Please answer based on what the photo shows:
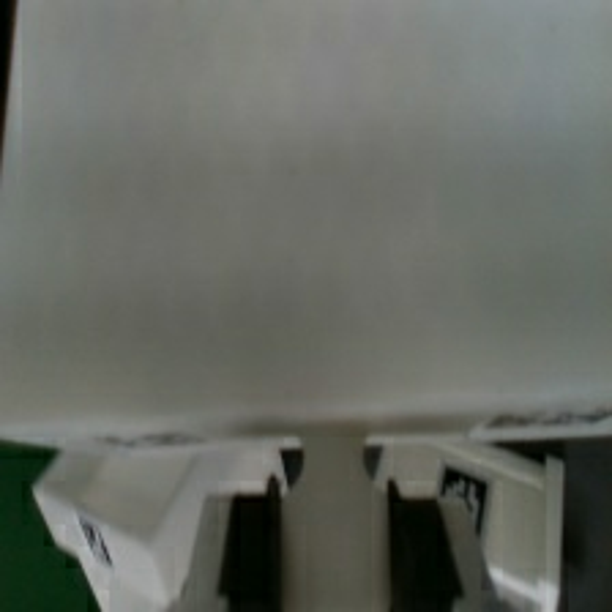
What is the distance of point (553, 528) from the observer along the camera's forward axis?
0.198 meters

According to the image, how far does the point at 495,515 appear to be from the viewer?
0.206 metres

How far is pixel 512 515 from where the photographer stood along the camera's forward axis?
204 millimetres

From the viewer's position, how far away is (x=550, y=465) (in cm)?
20.8

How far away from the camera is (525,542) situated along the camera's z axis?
0.199 m

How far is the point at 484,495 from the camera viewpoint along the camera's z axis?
209 mm

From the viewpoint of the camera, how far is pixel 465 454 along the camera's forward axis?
20.7 centimetres

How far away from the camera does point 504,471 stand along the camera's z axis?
211 mm

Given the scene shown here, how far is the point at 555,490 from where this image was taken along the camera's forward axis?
20.4 centimetres
